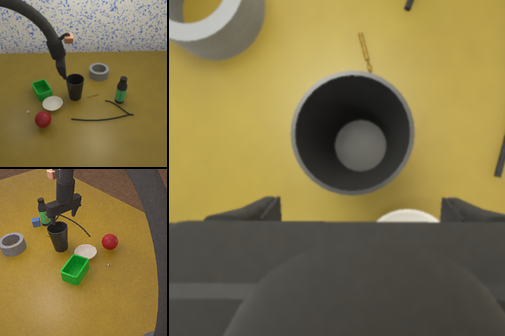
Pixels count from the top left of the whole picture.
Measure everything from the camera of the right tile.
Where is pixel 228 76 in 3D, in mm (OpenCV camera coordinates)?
(-115, -97, 323)

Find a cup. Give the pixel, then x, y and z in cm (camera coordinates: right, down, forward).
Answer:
(352,133), at (1.7, -3.5, 30.0)

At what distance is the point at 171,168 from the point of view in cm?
33.1

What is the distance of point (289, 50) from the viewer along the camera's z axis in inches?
12.34

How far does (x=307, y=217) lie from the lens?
310 mm

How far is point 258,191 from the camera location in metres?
0.317

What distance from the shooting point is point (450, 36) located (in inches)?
11.44

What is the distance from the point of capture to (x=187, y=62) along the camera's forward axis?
329 mm

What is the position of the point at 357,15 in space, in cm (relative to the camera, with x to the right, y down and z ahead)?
(2.2, -15.6, 30.4)

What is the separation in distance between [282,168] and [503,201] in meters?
0.230

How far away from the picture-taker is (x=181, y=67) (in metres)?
0.330

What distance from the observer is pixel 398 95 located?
19.0cm
